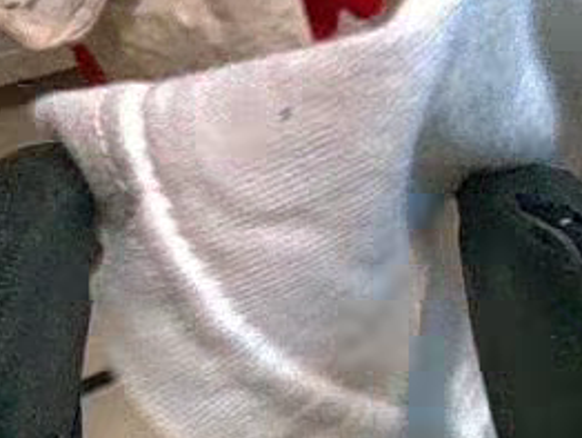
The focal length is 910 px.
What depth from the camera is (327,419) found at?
0.350ft

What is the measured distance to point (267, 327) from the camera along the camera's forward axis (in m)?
0.100

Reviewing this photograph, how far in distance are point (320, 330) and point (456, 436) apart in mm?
25

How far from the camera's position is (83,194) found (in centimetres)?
9.3

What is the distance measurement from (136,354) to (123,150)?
2.5 cm

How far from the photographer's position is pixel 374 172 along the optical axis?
92 millimetres

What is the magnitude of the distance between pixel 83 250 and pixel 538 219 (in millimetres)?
44

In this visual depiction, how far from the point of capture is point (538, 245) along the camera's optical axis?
8.3 centimetres

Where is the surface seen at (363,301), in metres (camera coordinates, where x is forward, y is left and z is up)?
(0.101, -0.008, -0.009)

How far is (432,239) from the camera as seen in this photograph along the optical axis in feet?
0.334

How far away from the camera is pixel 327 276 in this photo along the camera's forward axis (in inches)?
3.85

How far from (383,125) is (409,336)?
0.093ft

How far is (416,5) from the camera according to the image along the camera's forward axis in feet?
0.290

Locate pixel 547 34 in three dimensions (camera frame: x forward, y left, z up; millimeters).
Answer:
(93, -26, 19)

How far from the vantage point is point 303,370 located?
103mm

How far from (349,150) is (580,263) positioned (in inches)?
0.96

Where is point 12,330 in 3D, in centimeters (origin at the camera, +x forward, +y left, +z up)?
(6.7, 2.1, -0.8)
